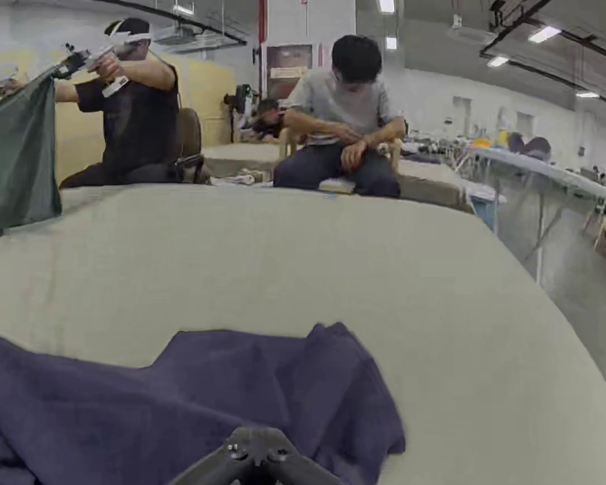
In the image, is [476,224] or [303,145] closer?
[476,224]

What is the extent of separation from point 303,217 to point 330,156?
838 millimetres

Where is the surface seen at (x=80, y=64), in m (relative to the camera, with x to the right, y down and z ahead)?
(-0.600, -0.546, 0.672)

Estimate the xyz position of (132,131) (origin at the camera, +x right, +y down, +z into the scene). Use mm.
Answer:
(-723, -517, 1222)

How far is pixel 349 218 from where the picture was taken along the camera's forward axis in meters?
0.785

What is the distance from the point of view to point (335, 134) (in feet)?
4.573

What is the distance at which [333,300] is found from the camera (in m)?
0.433

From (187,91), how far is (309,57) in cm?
156.9

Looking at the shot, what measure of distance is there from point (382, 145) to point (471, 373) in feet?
4.262

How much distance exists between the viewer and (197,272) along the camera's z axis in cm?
48.3

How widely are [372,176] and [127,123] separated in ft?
3.538

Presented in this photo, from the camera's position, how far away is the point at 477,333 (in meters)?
0.380

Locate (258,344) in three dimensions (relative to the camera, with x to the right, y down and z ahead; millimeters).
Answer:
(-46, 109, 325)

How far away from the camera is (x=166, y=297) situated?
41.0cm

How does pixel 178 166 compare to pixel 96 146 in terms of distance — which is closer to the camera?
pixel 178 166

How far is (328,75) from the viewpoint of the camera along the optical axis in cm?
143.1

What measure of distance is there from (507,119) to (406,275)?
900mm

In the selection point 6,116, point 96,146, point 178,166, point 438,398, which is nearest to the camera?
point 438,398

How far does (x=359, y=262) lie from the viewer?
0.551 meters

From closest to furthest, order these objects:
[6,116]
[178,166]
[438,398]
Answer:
1. [438,398]
2. [6,116]
3. [178,166]

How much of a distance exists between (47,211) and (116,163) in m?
0.576

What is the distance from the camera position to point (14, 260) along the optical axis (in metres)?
0.501

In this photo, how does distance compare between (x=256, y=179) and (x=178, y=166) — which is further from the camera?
(x=256, y=179)
